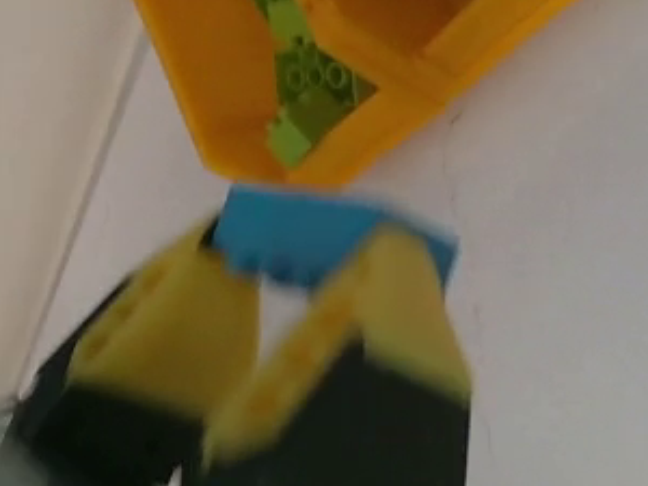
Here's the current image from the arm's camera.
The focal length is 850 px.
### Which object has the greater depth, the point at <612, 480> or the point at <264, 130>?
point at <264, 130>

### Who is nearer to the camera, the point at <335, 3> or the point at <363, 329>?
point at <363, 329>

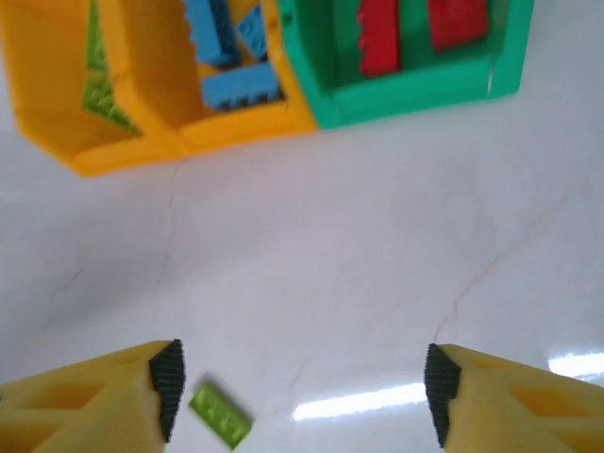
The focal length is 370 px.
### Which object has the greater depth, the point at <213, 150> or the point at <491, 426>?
point at <213, 150>

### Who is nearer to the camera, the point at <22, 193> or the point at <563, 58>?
point at <563, 58>

